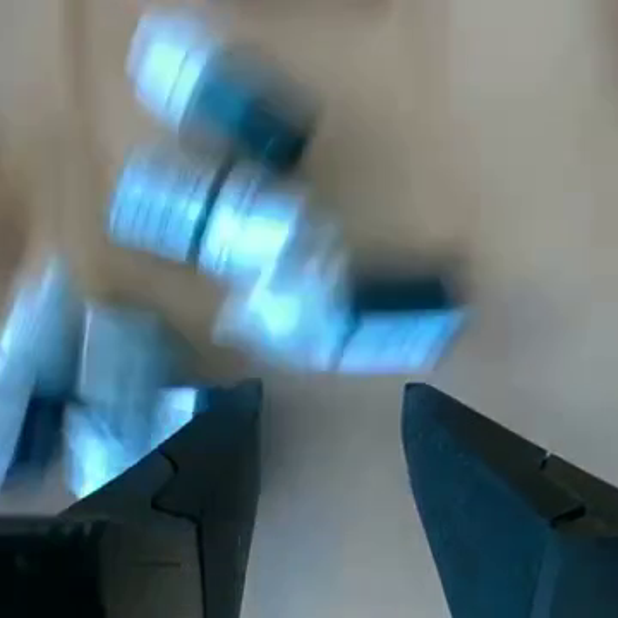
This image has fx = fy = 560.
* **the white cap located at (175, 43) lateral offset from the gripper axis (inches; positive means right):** -1.5
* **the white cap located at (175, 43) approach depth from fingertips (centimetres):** 4.9
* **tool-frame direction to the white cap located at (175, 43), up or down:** up
